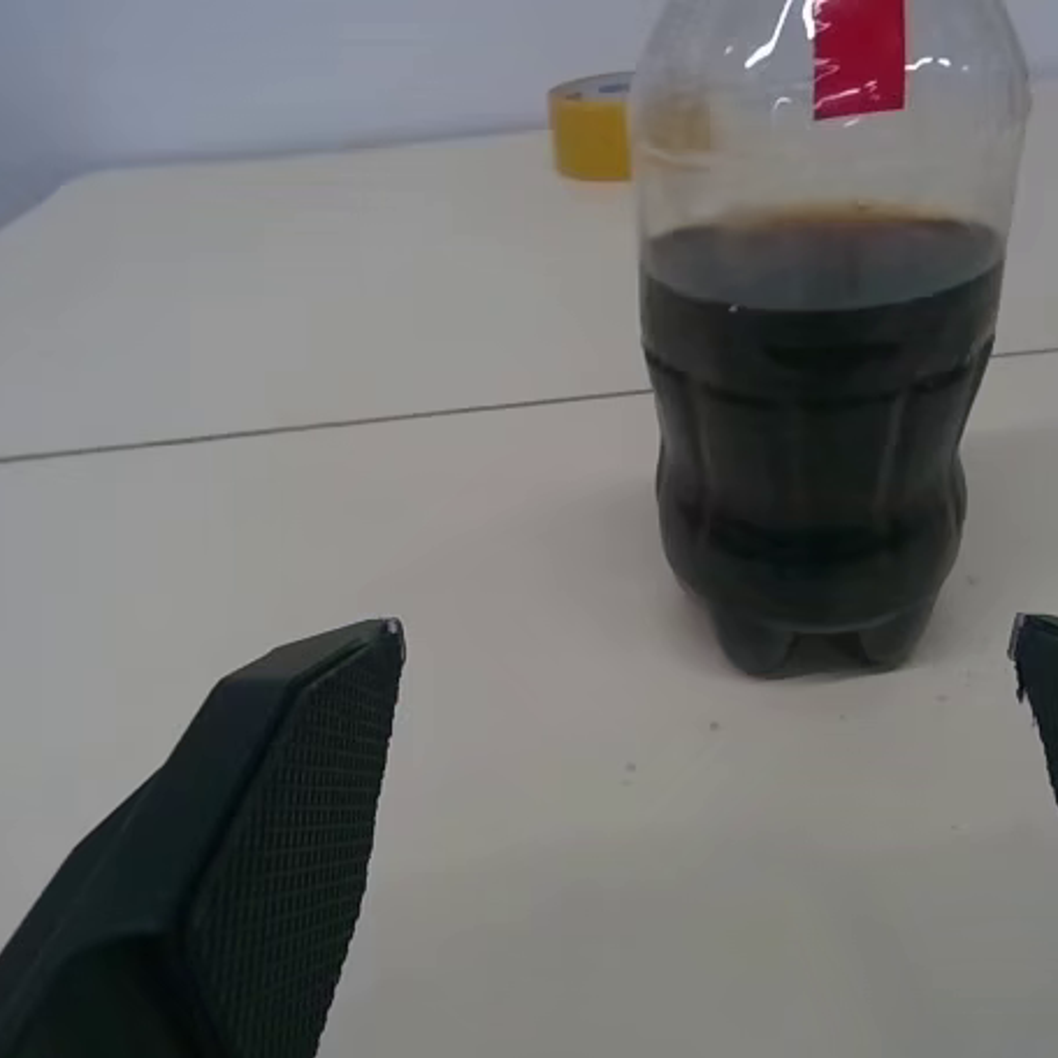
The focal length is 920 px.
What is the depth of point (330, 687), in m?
0.080
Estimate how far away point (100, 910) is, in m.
0.057
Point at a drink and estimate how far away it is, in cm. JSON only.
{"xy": [817, 337], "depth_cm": 14.8}
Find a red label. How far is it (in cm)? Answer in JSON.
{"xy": [859, 33], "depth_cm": 13.5}
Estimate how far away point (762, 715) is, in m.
0.191
